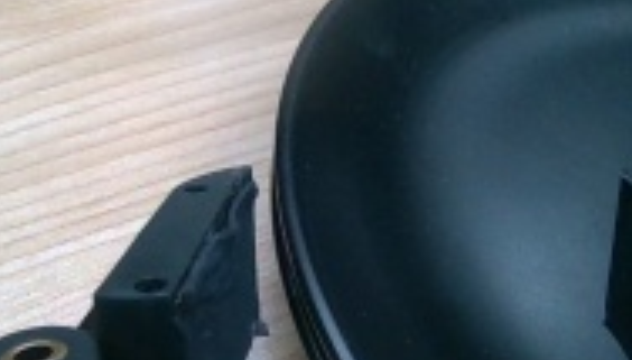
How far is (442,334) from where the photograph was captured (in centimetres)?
12.0

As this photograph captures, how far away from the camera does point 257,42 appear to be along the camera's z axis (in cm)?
20.8

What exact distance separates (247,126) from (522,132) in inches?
2.62

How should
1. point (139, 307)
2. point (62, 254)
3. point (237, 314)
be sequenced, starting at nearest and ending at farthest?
point (139, 307), point (237, 314), point (62, 254)

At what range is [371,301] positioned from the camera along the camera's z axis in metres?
0.11

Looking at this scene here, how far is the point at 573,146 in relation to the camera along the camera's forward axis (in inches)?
6.44

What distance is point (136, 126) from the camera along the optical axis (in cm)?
18.0

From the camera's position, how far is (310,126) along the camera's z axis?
0.13m

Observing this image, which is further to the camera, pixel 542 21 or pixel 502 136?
pixel 542 21

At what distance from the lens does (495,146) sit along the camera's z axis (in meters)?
0.16

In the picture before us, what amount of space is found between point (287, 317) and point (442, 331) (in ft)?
0.11

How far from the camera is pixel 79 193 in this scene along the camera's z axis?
163 millimetres

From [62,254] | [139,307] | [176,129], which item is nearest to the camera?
[139,307]

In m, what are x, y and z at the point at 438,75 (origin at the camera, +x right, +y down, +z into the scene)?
(0.029, -0.024, 0.168)

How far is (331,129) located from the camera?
135 mm

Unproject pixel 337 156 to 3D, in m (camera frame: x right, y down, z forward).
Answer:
(0.004, -0.004, 0.133)

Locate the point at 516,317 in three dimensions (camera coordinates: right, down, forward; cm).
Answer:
(3.7, 2.5, 13.1)

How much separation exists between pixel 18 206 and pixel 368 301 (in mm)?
88

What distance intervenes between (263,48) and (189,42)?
20 millimetres

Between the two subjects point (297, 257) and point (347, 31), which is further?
point (347, 31)

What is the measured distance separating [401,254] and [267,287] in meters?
0.03

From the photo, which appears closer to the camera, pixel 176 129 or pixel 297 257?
pixel 297 257
